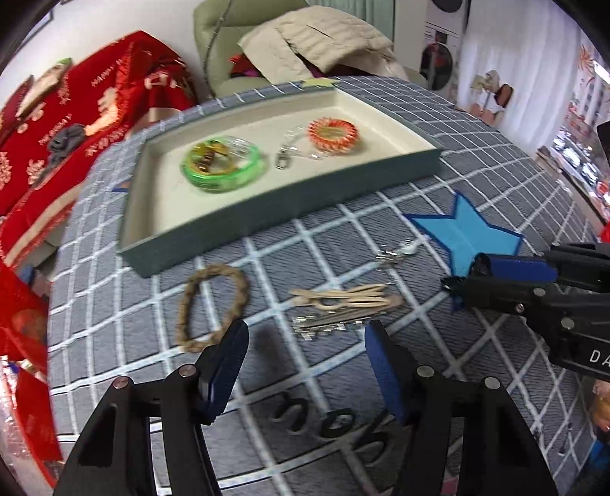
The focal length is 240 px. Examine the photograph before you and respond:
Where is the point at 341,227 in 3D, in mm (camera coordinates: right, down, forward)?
(27, -16, 176)

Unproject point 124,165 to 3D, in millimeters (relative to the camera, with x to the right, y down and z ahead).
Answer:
(-278, -133, 278)

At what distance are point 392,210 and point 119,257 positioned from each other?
243 millimetres

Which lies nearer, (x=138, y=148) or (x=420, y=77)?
(x=138, y=148)

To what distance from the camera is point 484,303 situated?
0.338 feet

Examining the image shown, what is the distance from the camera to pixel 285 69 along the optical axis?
1.963 feet

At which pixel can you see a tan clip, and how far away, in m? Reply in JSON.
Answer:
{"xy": [343, 298], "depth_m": 0.135}

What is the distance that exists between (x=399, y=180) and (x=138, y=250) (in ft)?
0.72

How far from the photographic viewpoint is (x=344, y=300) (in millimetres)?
134

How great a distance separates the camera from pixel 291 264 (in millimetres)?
159

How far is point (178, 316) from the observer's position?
134mm

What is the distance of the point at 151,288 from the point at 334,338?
134 mm

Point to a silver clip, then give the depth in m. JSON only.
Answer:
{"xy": [334, 322], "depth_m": 0.129}

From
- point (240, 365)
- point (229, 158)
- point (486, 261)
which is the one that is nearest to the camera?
point (240, 365)

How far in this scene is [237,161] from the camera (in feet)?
0.72

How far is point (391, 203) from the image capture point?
0.628 feet

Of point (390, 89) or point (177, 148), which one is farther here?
point (390, 89)

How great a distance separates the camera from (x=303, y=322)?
0.13 m

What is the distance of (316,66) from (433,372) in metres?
0.78
